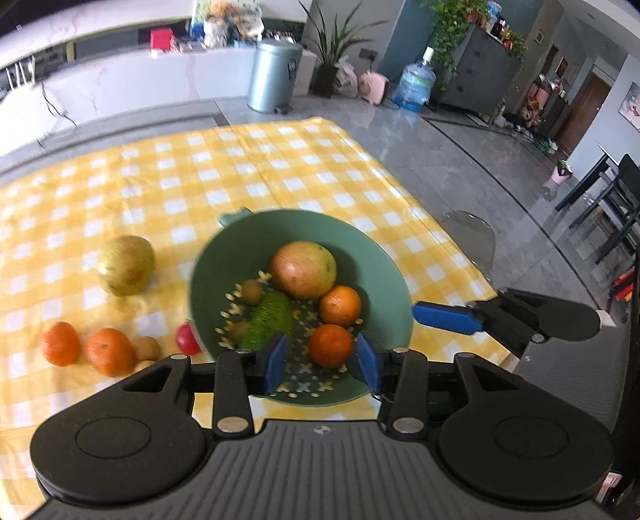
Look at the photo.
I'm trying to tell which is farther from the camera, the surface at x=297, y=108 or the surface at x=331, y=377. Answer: The surface at x=297, y=108.
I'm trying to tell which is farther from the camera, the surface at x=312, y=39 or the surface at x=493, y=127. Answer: The surface at x=493, y=127.
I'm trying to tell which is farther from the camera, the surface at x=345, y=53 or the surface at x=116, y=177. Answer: The surface at x=345, y=53.
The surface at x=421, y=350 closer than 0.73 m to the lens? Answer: Yes.
